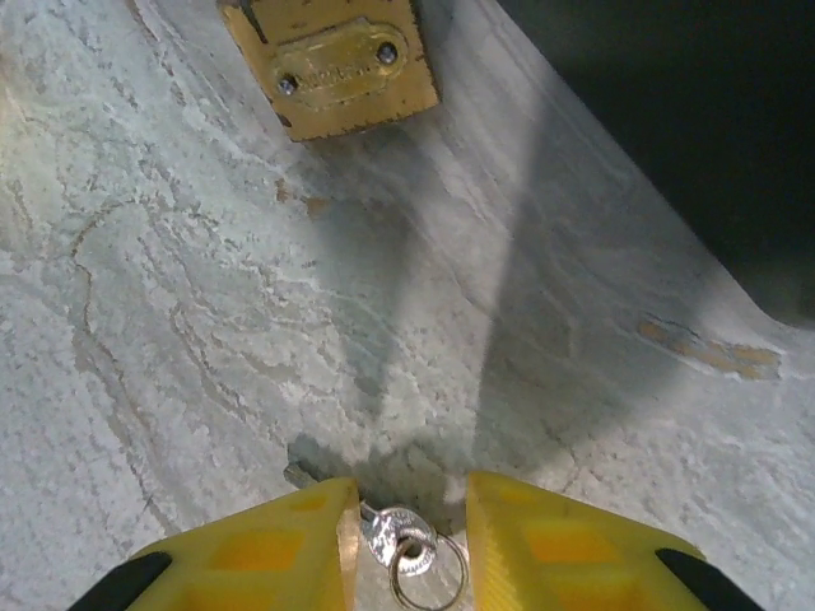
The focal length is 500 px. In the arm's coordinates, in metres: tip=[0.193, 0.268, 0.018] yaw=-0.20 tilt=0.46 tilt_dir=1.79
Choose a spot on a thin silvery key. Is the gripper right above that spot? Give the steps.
Thin silvery key: at (386, 535)
Where the gripper would land: (420, 483)
Gap right in the picture ≈ -0.007 m
Gap up in the picture ≈ -0.011 m
Picture right, in the arm's axes = (cos(yaw), sin(yaw)) = (cos(-0.20), sin(-0.20)) = (0.980, -0.199)
Picture up, in the arm's axes = (-sin(yaw), cos(yaw)) = (0.199, 0.980)
Move = gap right · picture right + gap up · picture up = -0.007 · (0.980, -0.199) + (-0.011) · (0.199, 0.980) = (-0.009, -0.009) m
New position = tip + move = (0.193, 0.268) + (-0.009, -0.009) = (0.184, 0.259) m
Length of the move = √((-0.009)² + (-0.009)²) = 0.013 m
Lined up (within 0.02 m)? 0.013 < 0.02, so yes
